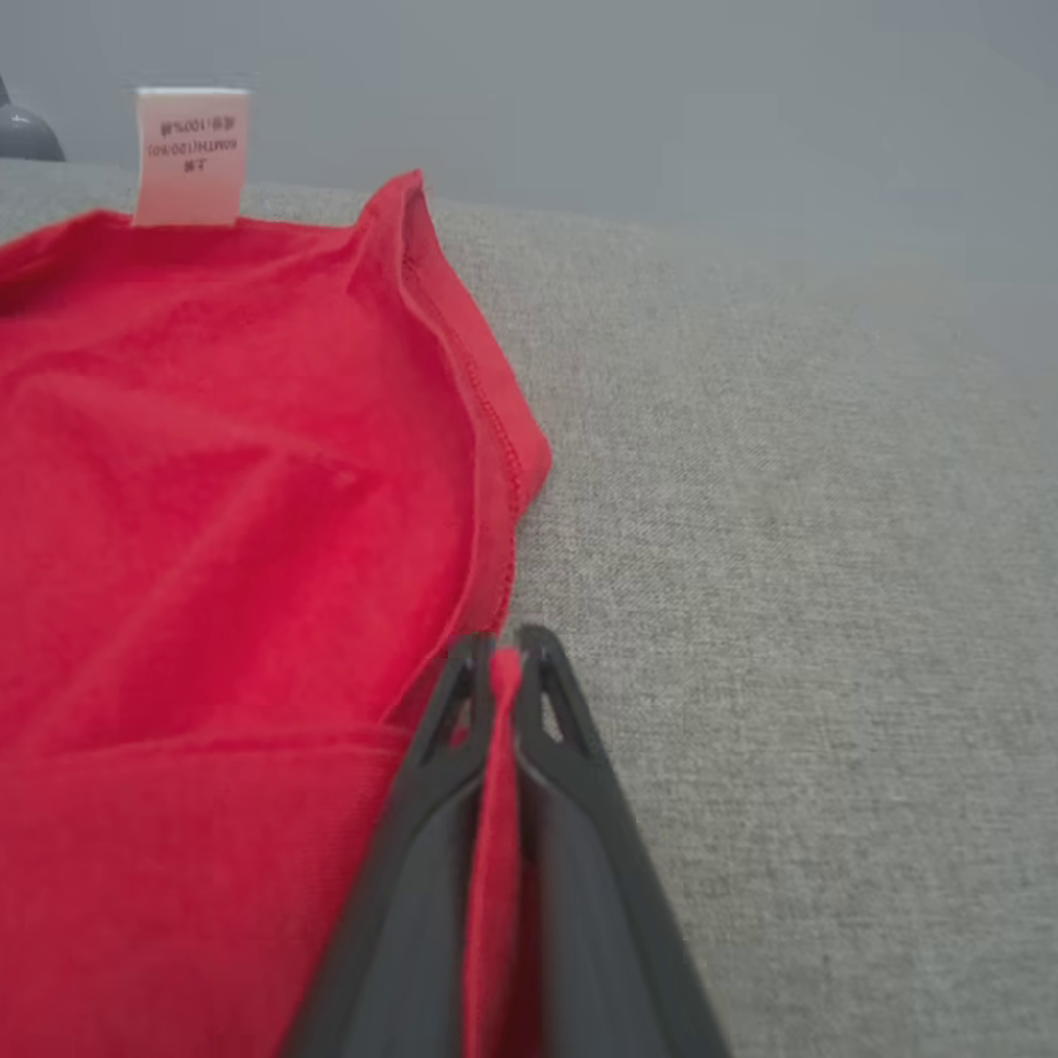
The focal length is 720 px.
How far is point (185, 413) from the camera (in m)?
0.138
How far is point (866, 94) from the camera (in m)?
0.391
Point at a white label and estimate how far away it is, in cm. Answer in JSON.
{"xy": [190, 156], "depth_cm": 15.1}
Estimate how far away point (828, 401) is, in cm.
18.2
